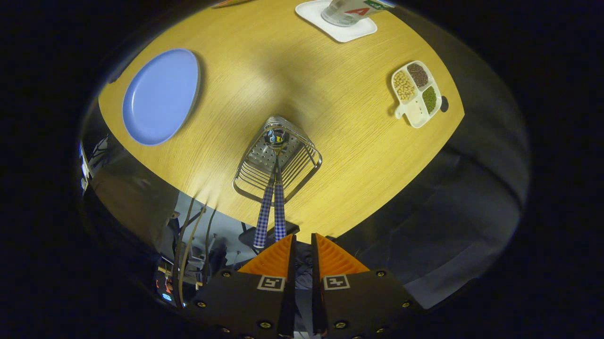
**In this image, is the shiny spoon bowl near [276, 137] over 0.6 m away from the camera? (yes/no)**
No

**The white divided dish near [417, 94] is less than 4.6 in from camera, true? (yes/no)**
No

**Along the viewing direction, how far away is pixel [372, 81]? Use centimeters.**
Roughly 21.1 cm

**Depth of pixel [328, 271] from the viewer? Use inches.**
Roughly 3.0 in

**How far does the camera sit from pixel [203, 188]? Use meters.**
Roughly 0.277 m

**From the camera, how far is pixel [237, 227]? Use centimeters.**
Roughly 135.7 cm

